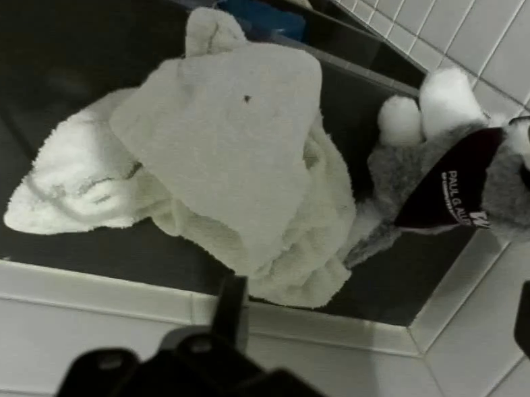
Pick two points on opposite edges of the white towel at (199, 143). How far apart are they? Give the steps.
Actual size ≈ 17.6 cm
Edge pixels: (82, 110), (350, 186)
Size in pixels = √((350 − 82)² + (186 − 110)²) = 279 px
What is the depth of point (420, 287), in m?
0.469
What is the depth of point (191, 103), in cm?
25.0
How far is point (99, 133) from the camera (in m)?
0.284
